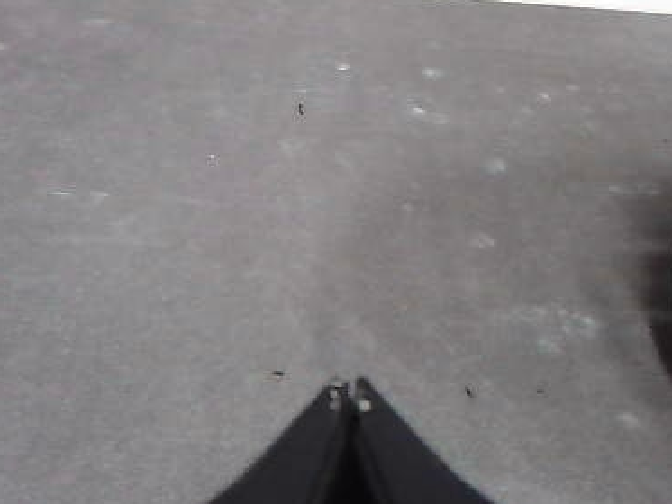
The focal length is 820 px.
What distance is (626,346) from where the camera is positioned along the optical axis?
34.2 cm

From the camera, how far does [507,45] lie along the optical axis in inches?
25.73

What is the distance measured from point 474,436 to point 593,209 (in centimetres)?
19.1

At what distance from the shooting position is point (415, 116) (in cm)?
52.1

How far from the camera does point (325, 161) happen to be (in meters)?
0.46

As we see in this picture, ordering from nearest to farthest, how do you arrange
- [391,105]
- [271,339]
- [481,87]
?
[271,339]
[391,105]
[481,87]

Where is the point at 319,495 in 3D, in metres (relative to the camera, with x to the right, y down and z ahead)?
(-0.002, 0.028, 0.096)

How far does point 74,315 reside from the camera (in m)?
0.33

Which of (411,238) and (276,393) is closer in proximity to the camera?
(276,393)

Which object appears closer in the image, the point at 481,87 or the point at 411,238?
the point at 411,238

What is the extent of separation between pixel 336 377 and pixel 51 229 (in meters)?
0.16

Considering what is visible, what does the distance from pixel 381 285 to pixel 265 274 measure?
52 millimetres

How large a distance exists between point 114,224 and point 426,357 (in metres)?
0.16

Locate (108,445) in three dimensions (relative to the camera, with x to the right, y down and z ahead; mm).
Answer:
(-76, 65, 276)

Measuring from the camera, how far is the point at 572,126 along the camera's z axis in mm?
528

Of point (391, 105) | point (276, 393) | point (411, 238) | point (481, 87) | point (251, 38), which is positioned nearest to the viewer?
point (276, 393)

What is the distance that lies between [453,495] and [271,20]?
60.7cm

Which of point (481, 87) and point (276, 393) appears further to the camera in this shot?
point (481, 87)

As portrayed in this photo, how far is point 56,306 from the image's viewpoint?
0.33m

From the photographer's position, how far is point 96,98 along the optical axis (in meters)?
0.50

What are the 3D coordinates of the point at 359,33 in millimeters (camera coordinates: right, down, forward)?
(19, -175, 649)

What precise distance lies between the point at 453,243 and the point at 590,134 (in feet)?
0.58

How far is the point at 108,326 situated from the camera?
32.6 centimetres
